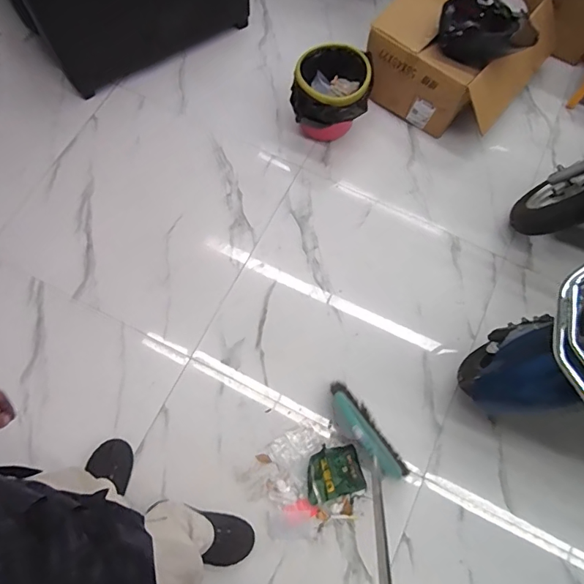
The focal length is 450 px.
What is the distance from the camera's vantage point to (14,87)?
1.689 meters

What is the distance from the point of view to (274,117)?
1.660 m

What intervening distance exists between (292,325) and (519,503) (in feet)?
2.835

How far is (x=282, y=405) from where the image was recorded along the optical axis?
1367 millimetres

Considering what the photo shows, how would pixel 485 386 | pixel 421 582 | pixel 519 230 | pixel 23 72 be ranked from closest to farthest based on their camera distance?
pixel 485 386 < pixel 421 582 < pixel 519 230 < pixel 23 72

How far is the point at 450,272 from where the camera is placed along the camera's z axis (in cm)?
149.7

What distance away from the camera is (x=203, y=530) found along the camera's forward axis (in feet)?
3.867

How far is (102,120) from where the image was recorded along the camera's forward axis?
1649mm

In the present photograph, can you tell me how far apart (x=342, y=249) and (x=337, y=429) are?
22.95 inches

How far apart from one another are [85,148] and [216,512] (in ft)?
4.216

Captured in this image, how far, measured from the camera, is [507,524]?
1248 mm

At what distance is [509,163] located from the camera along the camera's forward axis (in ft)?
5.229

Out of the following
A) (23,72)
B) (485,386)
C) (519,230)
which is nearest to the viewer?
(485,386)

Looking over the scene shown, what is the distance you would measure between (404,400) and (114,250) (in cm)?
104.4

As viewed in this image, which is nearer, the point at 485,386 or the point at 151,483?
the point at 485,386

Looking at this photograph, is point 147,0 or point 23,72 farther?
point 23,72

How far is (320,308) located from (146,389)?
58.9 centimetres

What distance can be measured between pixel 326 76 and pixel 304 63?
0.286ft

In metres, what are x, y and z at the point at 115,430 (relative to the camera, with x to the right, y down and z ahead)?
(-0.506, 0.397, 1.302)

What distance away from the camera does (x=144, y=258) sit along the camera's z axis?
4.971 feet

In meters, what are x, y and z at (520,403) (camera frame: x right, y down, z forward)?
(0.549, 0.268, 1.092)

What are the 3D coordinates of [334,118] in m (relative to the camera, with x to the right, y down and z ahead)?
(0.136, -0.559, 1.469)

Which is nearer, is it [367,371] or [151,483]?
[151,483]
